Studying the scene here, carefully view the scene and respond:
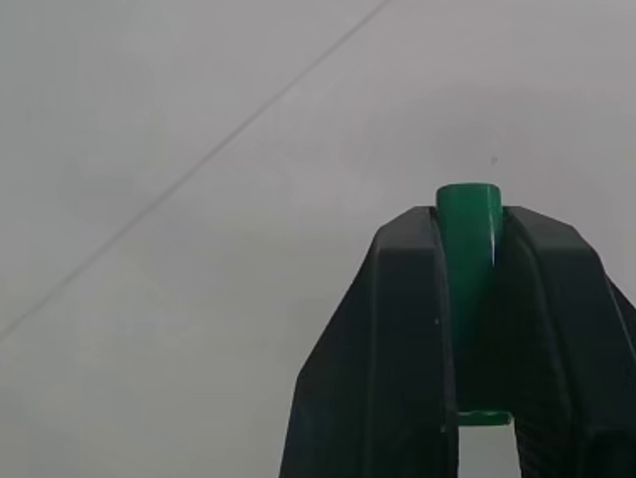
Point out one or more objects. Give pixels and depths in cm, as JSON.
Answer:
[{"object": "cap", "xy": [468, 225], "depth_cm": 8.6}]

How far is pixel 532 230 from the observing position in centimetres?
8.0

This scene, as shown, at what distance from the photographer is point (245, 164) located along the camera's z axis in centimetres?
28.9

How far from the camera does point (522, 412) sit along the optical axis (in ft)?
0.24

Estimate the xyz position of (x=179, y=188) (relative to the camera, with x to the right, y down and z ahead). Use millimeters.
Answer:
(-57, -22, 289)

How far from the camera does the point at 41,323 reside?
10.32 inches

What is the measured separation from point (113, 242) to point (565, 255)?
0.23 meters

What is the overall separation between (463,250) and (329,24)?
11.04 inches

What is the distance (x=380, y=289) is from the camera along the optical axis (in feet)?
0.24

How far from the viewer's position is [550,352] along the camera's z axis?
0.210ft

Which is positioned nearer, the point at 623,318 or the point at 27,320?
the point at 623,318

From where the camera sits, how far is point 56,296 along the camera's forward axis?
0.27 meters

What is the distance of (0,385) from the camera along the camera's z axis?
250 mm

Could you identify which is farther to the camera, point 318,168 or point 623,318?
point 318,168

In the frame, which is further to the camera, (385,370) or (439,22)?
(439,22)

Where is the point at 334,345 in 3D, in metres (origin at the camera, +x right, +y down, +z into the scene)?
(0.002, 0.011, 0.070)
